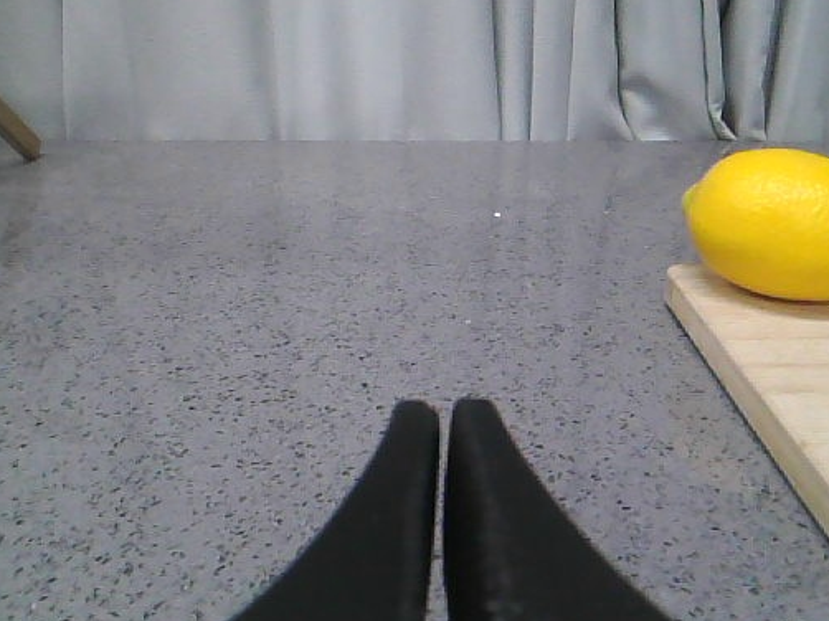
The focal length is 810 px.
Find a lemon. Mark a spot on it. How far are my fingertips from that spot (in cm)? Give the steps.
Where the fingertips would meet: pixel (442, 457), depth ≈ 11.6 cm
Lemon: pixel (798, 223), depth ≈ 32.8 cm
Ahead = object depth − fingertip depth = 32.8 − 11.6 = 21.2 cm
Right of the fingertips ≈ 14.2 cm
Down from the fingertips ≈ -3.4 cm
Straight-line distance = √(ahead² + right² + down²) = √(21.2² + 14.2² + (-3.4)²) = 25.7 cm
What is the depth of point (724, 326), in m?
0.335
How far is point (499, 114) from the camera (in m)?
0.716
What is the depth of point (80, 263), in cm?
44.7
